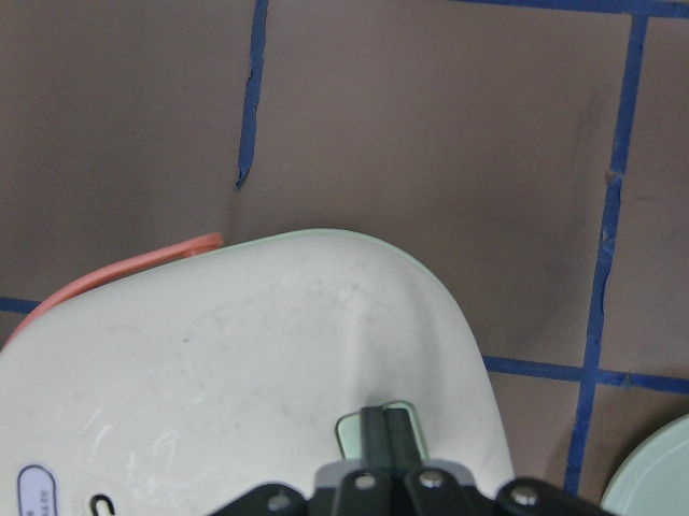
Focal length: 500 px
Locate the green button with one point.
(350, 435)
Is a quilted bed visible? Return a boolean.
false
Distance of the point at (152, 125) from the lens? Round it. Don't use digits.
thirty-four centimetres
